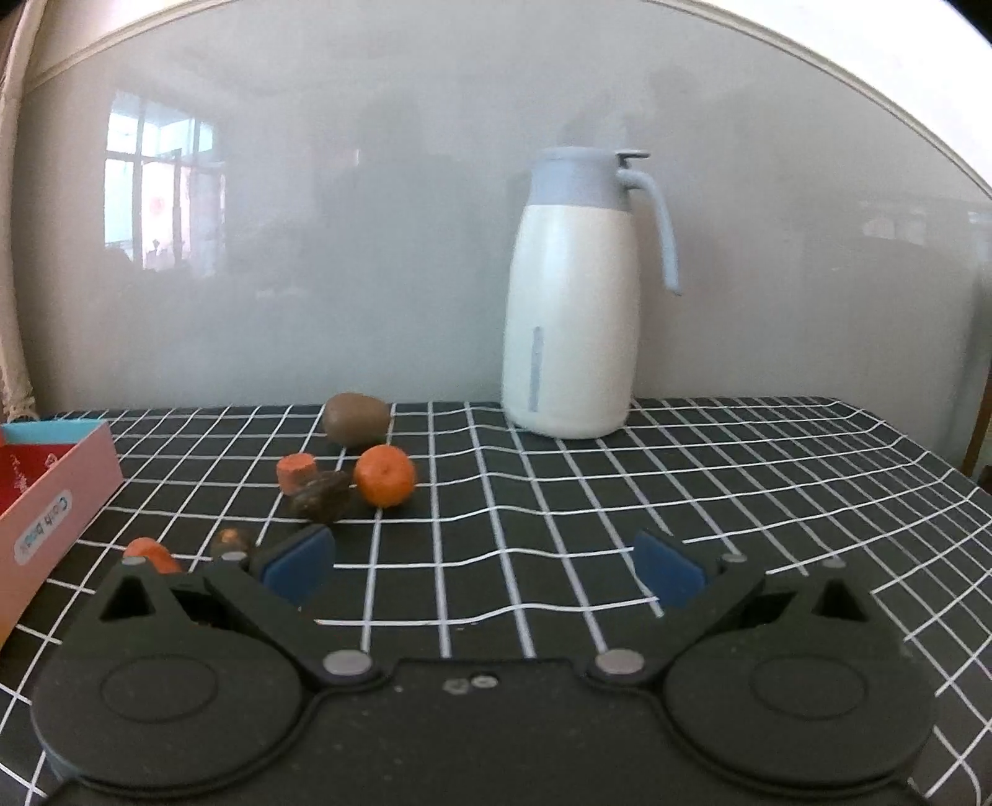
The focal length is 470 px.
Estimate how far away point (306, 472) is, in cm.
31.9
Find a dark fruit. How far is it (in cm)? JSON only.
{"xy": [323, 494], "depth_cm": 27.5}
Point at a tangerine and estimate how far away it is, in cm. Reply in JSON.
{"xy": [385, 475], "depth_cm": 29.7}
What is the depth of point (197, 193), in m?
0.412
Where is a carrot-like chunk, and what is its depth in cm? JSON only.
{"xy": [296, 470], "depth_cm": 31.3}
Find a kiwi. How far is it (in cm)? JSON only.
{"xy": [354, 418], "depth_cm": 37.9}
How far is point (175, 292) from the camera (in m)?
0.449
